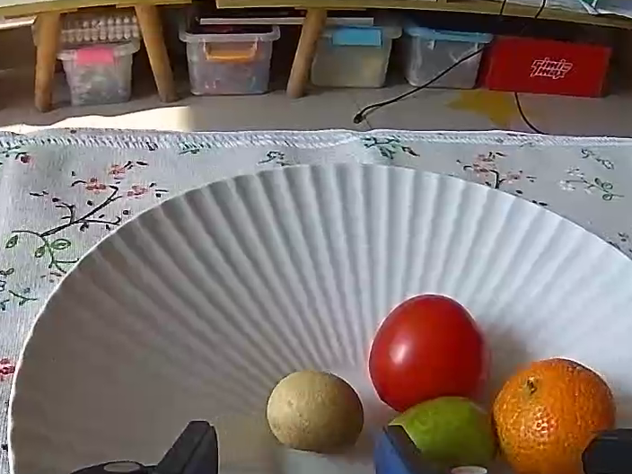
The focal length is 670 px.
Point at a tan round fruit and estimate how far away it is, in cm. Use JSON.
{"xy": [315, 411], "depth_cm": 17.8}
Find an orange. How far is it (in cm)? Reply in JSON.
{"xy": [555, 418], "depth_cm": 16.3}
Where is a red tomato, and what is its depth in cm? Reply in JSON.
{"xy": [425, 351], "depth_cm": 18.9}
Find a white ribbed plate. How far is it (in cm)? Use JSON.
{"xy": [297, 248], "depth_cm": 23.2}
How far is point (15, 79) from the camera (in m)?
1.125
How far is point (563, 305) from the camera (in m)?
0.219
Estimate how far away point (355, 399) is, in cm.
18.3
